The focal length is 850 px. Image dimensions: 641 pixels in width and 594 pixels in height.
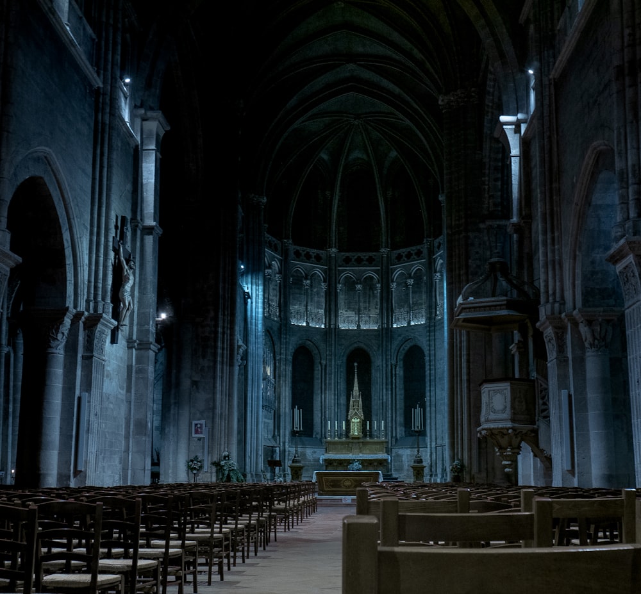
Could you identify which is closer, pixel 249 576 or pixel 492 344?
pixel 249 576

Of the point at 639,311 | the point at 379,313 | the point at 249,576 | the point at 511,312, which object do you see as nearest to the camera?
the point at 249,576

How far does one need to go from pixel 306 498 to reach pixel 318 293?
2401 cm

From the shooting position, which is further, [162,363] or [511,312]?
[162,363]

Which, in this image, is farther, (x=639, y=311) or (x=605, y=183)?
(x=605, y=183)

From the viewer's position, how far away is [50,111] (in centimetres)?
1503

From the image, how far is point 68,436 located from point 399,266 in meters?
30.6

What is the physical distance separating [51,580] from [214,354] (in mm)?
24707

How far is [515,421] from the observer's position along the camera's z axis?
17.3 m

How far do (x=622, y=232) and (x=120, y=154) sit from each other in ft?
38.1

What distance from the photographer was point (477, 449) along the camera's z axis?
25.6 meters

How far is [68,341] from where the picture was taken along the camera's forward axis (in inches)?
651

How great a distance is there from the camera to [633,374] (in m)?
11.9

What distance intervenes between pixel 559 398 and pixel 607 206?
145 inches

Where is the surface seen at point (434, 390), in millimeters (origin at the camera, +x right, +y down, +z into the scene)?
(5493, 4518, 41125)

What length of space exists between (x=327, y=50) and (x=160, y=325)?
1419cm

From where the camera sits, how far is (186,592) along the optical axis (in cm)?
728

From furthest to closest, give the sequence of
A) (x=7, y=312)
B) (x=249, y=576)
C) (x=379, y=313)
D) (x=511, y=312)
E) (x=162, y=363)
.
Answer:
(x=379, y=313) > (x=162, y=363) > (x=7, y=312) > (x=511, y=312) > (x=249, y=576)

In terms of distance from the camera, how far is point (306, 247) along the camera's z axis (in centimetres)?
4597

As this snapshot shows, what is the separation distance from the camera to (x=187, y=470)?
93.2 feet

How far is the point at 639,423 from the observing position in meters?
11.7

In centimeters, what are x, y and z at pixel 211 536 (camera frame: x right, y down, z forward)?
(-101, 222, 790)

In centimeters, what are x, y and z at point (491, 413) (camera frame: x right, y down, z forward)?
(350, 238, 1738)
